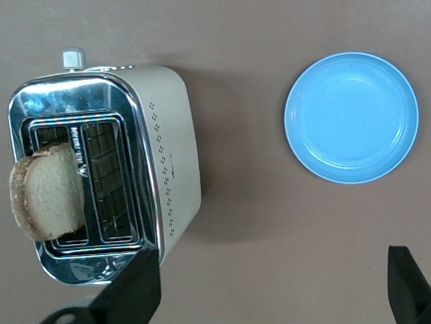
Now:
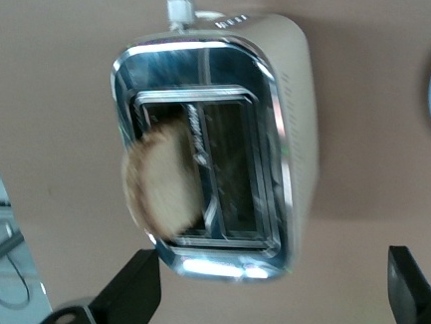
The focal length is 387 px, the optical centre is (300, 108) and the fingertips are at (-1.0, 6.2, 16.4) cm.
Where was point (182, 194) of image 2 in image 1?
[65, 203]
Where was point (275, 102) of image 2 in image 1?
[140, 121]
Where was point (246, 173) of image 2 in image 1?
[120, 183]
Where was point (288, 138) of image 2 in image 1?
[153, 151]
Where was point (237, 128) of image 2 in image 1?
[112, 144]
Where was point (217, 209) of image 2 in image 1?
[96, 216]
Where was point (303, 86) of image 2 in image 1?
[182, 121]
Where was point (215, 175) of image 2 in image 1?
[94, 186]
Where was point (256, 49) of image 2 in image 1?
[125, 83]
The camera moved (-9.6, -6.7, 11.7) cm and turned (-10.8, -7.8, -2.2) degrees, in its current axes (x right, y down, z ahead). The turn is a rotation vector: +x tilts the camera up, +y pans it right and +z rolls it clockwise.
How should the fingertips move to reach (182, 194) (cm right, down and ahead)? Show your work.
In image 1: (65, 203)
Lens distortion: small
Corrected for the turn = (65, 203) rotated by (10.8, 7.8, 2.2) degrees = (135, 117)
Shift in y = 117 - 194 = -77 px
Pixels from centre = 117 - 108 = 9 px
Depth = (focal length * move down - pixels from centre * move ahead) / shift = (387 * (-6.7) - 9 * 11.7) / (-77) = (-2592.9 - 105.3) / (-77) = -2698.2 / (-77) = 35.0 cm
Right of the camera = (x - centre x) * depth / focal length = (182 - 300) * 35.0 / 387 = -10.7 cm
Down from the camera = (y - centre y) * depth / focal length = (194 - 108) * 35.0 / 387 = 7.8 cm
Offset = (right, down, depth) - fingertips = (-10.7, 7.8, 35.0) - (-1.0, 6.2, 16.4) = (-9.7, 1.6, 18.6) cm
Would the fingertips close on that exact spot? no
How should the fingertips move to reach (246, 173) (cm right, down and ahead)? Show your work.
In image 1: (120, 183)
Lens distortion: small
Corrected for the turn = (120, 183) rotated by (10.8, 7.8, 2.2) degrees = (182, 102)
Shift in y = 102 - 173 = -71 px
Pixels from centre = 102 - 108 = -6 px
Depth = (focal length * move down - pixels from centre * move ahead) / shift = (387 * (-6.7) - (-6) * 11.7) / (-71) = (-2592.9 - (-70.2)) / (-71) = -2522.7 / (-71) = 35.5 cm
Right of the camera = (x - centre x) * depth / focal length = (246 - 300) * 35.5 / 387 = -5.0 cm
Down from the camera = (y - centre y) * depth / focal length = (173 - 108) * 35.5 / 387 = 6.0 cm
Offset = (right, down, depth) - fingertips = (-5.0, 6.0, 35.5) - (-1.0, 6.2, 16.4) = (-4.0, -0.2, 19.1) cm
Would the fingertips close on that exact spot? no
